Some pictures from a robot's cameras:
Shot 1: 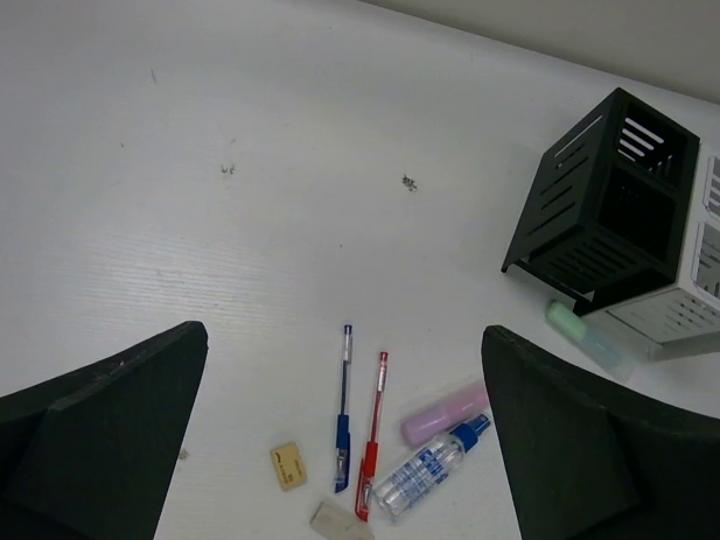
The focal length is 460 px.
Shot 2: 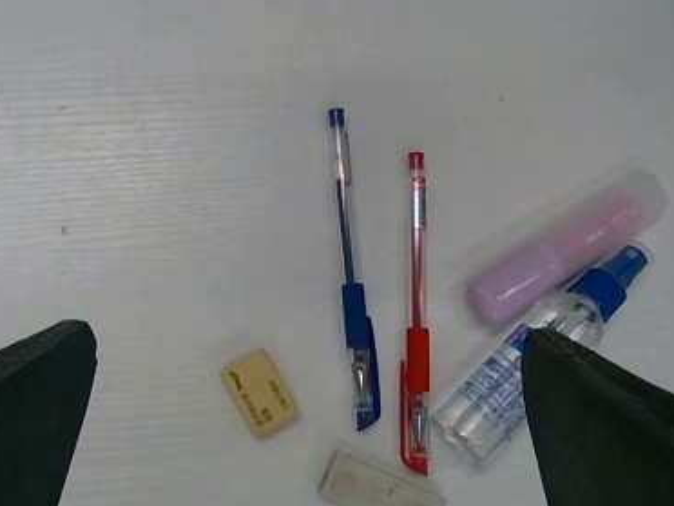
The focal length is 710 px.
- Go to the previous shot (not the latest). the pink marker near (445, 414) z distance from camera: 422 mm
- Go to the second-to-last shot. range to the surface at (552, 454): 93 mm
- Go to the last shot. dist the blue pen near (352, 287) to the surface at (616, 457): 222 mm
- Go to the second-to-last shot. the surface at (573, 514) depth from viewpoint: 84 mm
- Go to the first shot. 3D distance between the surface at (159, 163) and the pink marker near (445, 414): 367 mm
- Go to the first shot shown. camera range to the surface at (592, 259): 445 mm
